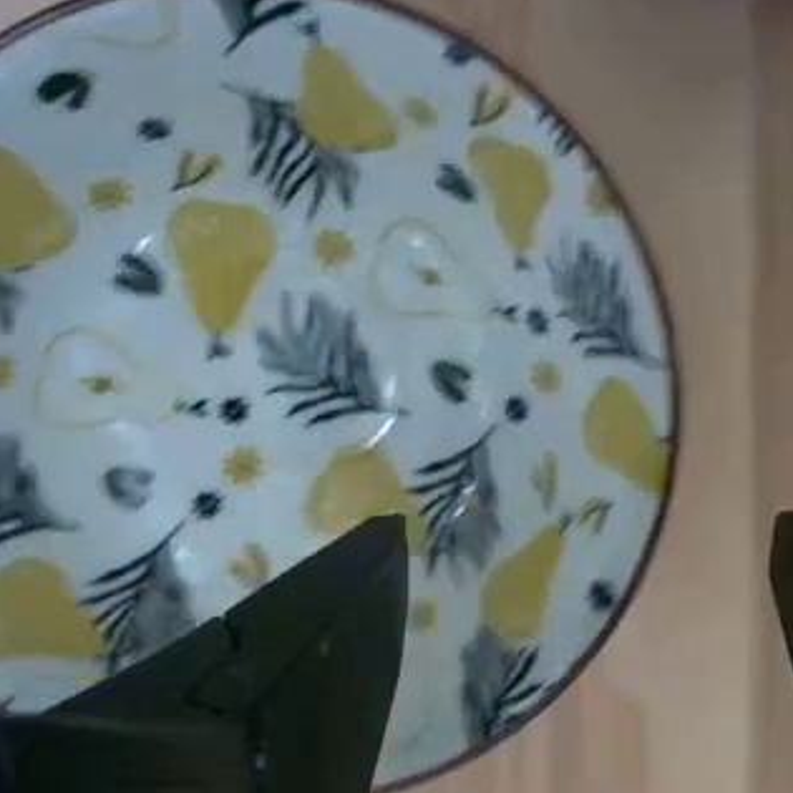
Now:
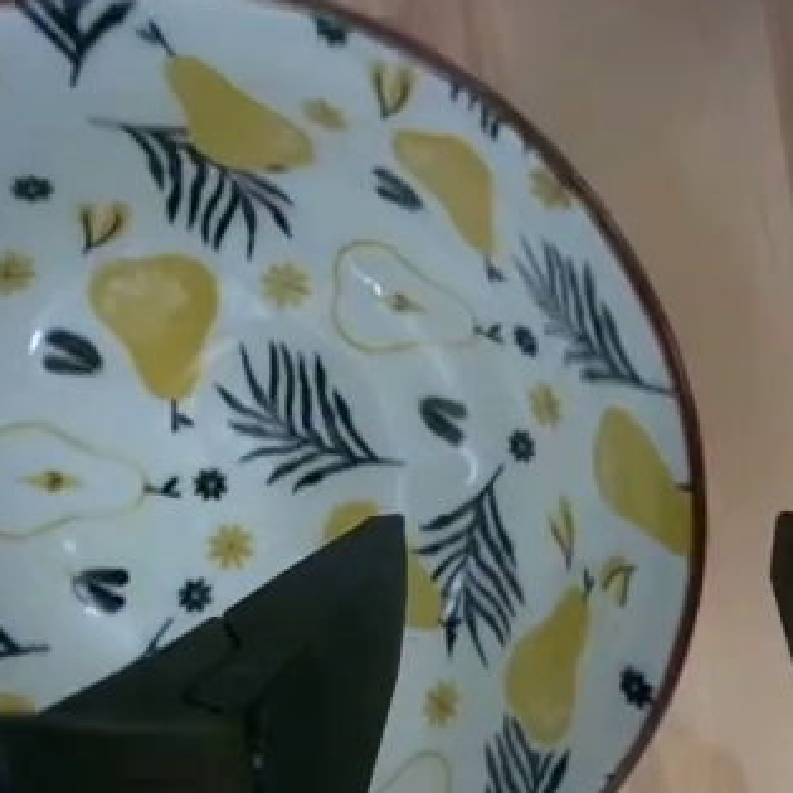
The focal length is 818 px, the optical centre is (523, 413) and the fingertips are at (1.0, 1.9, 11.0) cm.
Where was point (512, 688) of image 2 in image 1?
[487, 603]
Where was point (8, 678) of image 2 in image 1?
[45, 547]
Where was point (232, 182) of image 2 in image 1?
[315, 153]
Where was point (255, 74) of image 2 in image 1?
[378, 73]
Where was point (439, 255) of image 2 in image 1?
[476, 242]
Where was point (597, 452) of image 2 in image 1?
[589, 413]
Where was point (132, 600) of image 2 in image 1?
[153, 499]
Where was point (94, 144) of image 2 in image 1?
[216, 104]
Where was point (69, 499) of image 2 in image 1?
[113, 402]
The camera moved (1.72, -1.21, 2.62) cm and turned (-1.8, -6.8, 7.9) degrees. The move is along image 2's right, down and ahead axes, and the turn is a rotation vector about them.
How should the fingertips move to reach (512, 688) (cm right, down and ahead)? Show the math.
In image 1: (487, 603)
Lens distortion: small
Corrected for the turn = (487, 603) rotated by (1.8, 6.8, -7.9) degrees = (608, 573)
Disparity in y = 573 − 688 = -115 px
Pixels from centre = 573 − 413 = 160 px
Depth = (focal length × move down − pixels from centre × move ahead) ÷ disparity = (818 × (-1.21) − 160 × 2.62) ÷ (-115) = (-989.78 − 419.2) ÷ (-115) = -1408.98 ÷ (-115) = 12.3 cm
Right of the camera = (x − centre x) × depth ÷ focal length = (512 − 523) × 12.3 ÷ 818 = -0.2 cm
Down from the camera = (y − centre y) × depth ÷ focal length = (688 − 413) × 12.3 ÷ 818 = 4.1 cm
Offset = (right, down, depth) − fingertips = (-0.2, 4.1, 12.3) − (1.0, 1.9, 11.0) = (-1.2, 2.2, 1.3) cm
Between the fingers? no
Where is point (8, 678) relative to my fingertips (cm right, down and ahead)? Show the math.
In image 1: (45, 547)
Lens distortion: small
Corrected for the turn = (45, 547) rotated by (1.8, 6.8, -7.9) degrees = (189, 568)
Disparity in x = 189 − 8 = 181 px
Pixels from centre = 189 − 523 = -334 px
Depth = (focal length × move right − pixels from centre × move ahead) ÷ disparity = (818 × 1.72 − (-334) × 2.62) ÷ 181 = (1406.96 − (-875.08)) ÷ 181 = 2282.04 ÷ 181 = 12.6 cm
Right of the camera = (x − centre x) × depth ÷ focal length = (8 − 523) × 12.6 ÷ 818 = -7.9 cm
Down from the camera = (y − centre y) × depth ÷ focal length = (678 − 413) × 12.6 ÷ 818 = 4.1 cm
Offset = (right, down, depth) − fingertips = (-7.9, 4.1, 12.6) − (1.0, 1.9, 11.0) = (-8.9, 2.2, 1.6) cm
Between the fingers? no
